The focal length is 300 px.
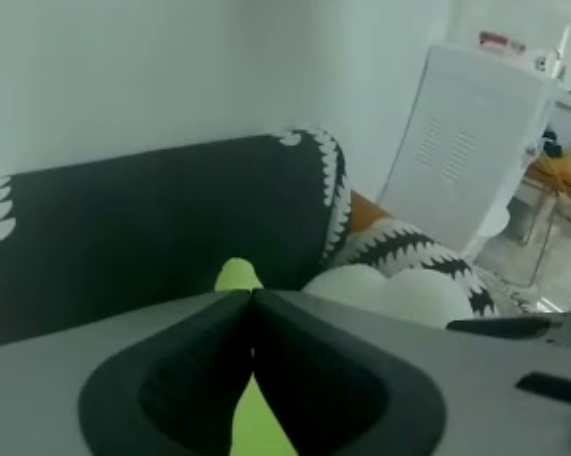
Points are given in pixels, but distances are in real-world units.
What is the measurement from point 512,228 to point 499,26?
1.510 m

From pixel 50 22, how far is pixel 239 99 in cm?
25.4

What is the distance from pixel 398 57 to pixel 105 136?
58.9 centimetres

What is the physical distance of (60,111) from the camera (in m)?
0.247

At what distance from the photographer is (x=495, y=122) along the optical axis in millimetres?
573

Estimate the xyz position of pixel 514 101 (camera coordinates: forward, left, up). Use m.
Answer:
(0.522, -0.493, 0.233)

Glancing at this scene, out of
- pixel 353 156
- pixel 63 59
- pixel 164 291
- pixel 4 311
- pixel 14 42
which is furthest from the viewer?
pixel 353 156

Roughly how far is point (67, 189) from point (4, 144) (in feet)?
0.285

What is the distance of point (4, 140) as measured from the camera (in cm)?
22.6

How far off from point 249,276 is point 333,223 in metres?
0.227

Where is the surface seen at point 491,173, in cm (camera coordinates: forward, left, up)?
(62.4, -47.2, 9.9)

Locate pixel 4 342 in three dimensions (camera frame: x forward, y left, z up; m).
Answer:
(0.262, 0.306, -0.155)

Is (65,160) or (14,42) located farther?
(65,160)

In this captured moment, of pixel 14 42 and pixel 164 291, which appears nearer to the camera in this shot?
pixel 14 42

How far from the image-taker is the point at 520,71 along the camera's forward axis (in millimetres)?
487

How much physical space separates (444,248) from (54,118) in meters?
0.578

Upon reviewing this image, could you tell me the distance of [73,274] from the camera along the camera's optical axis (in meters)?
0.290

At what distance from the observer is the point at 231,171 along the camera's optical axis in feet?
1.276

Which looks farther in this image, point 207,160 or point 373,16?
point 373,16

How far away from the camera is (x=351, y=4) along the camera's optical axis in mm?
396

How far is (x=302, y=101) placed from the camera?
0.459m

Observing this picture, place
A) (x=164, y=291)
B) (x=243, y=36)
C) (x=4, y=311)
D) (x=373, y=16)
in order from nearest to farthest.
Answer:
(x=4, y=311)
(x=243, y=36)
(x=164, y=291)
(x=373, y=16)

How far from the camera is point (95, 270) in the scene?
12.03 inches
